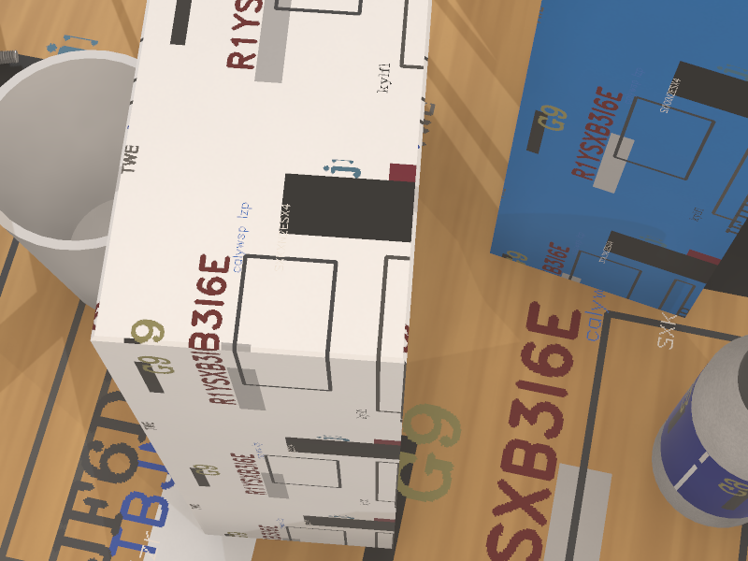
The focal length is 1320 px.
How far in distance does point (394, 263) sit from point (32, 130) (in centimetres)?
20.1

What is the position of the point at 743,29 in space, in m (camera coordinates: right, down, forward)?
(0.086, -0.058, 0.307)

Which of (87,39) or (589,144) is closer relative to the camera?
(589,144)

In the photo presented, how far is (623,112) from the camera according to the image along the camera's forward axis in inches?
14.05

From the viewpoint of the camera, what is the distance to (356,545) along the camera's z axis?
43.0 cm

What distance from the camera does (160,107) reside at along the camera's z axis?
27.5 centimetres

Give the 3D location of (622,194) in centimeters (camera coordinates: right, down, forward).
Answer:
(7.5, -2.6, 39.7)

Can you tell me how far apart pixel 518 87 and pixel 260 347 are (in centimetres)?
26.7

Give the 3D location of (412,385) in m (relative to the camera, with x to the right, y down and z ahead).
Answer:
(0.013, 0.036, 0.452)

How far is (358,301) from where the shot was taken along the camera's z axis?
0.850 feet

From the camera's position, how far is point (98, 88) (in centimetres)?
42.0

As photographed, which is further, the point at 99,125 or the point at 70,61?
the point at 99,125

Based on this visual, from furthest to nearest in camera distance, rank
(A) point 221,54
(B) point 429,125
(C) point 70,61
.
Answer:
(B) point 429,125, (C) point 70,61, (A) point 221,54

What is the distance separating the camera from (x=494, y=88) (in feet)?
1.628

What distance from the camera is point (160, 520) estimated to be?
43.5 cm

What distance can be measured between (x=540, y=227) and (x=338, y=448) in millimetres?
147

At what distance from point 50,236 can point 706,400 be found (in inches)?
8.77

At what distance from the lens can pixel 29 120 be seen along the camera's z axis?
0.418 m

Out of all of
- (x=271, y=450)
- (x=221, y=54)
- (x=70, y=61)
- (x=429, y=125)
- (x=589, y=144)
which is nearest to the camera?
(x=221, y=54)

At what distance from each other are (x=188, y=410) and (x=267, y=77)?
7.7 centimetres

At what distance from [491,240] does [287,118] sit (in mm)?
208

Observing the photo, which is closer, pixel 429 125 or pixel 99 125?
pixel 99 125

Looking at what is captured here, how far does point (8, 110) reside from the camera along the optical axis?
0.407 metres
